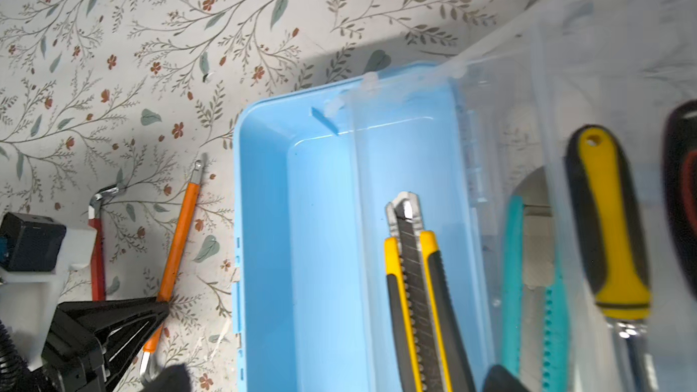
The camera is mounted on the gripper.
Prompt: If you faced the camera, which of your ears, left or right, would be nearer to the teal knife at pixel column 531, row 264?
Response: left

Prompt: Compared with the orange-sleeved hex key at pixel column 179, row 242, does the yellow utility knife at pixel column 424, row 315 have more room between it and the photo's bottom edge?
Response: no

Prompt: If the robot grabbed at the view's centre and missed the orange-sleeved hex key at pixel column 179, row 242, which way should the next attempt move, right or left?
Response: left

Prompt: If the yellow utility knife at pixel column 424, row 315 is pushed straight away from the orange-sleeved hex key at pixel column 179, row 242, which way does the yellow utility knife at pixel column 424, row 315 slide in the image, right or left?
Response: right

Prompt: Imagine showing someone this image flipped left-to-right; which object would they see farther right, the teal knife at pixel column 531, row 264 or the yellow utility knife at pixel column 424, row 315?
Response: the yellow utility knife

